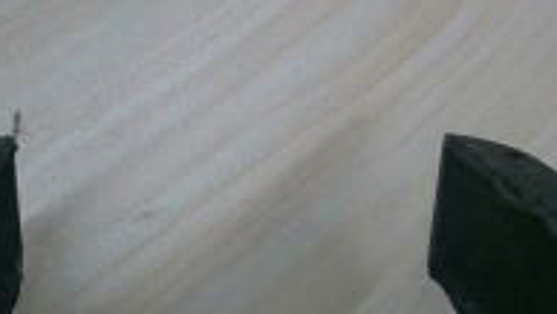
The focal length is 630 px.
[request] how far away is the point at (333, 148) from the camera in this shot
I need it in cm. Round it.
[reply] 13
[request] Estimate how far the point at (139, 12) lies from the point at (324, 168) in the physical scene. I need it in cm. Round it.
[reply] 5
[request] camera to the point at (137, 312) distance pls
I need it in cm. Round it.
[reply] 11
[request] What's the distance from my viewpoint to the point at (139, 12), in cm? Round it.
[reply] 13
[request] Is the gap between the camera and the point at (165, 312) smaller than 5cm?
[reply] no
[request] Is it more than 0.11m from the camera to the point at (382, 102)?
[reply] yes
